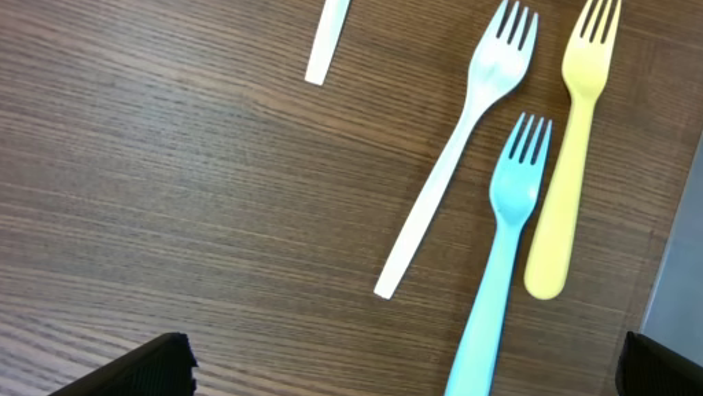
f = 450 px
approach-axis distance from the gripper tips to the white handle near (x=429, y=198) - 0.13 m
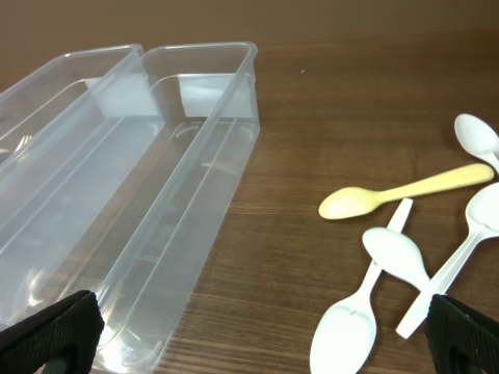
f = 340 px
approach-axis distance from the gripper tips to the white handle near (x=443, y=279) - 0.11 m
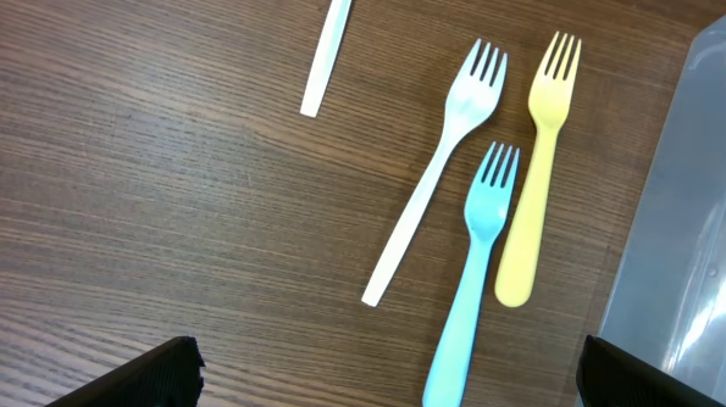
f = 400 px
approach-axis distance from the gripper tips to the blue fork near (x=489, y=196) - 0.14 m
